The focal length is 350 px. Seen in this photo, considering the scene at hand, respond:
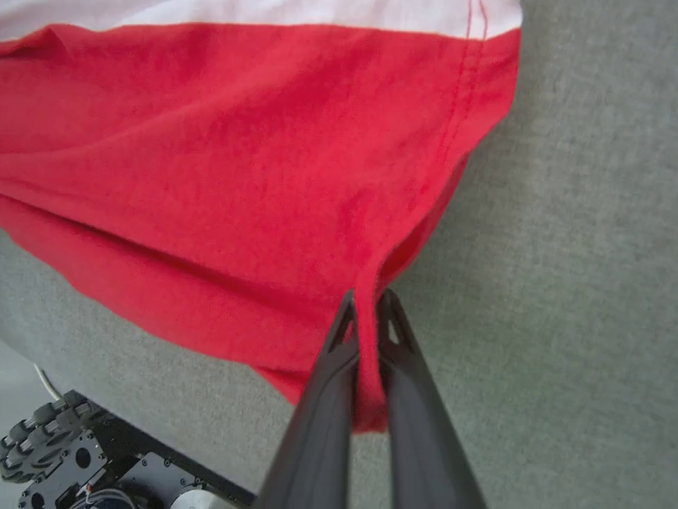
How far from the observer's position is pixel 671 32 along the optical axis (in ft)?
0.321

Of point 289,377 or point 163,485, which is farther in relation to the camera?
point 163,485

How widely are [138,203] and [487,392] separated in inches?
6.27

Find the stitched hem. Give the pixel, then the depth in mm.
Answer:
[463, 106], 109 mm

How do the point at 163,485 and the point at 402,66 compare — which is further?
the point at 163,485

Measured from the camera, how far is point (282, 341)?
14.1 cm

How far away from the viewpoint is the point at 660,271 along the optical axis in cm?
9.8

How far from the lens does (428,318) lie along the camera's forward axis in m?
0.122

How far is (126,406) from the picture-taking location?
188 millimetres

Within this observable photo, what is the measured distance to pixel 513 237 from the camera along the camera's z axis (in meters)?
0.112

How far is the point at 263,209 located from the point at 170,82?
7.4 centimetres

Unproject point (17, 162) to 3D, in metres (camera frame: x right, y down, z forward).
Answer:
(-0.155, -0.045, 0.175)

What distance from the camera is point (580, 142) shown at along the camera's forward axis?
10.5 cm

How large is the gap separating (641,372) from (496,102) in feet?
0.322

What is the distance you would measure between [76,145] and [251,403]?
0.142 m

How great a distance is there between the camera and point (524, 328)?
0.112 metres

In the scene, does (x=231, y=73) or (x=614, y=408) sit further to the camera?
(x=231, y=73)

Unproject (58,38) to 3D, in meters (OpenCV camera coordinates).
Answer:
(-0.134, -0.103, 0.170)
